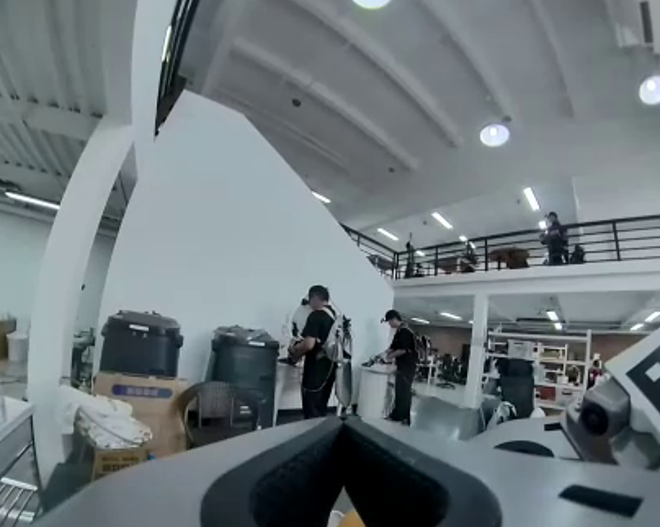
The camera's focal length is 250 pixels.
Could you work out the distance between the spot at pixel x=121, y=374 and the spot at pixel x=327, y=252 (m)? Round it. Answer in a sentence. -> I'd say 2.6 m.
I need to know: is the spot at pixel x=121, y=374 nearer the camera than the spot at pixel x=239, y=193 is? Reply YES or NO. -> YES
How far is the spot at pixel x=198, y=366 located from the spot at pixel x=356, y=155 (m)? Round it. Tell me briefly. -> Roughly 6.2 m in a straight line.
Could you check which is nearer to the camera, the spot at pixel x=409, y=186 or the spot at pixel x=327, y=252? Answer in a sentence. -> The spot at pixel x=327, y=252 is closer to the camera.
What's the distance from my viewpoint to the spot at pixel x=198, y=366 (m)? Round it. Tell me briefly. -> Close to 2.1 m.
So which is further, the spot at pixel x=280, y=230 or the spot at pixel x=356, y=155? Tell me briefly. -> Probably the spot at pixel x=356, y=155.
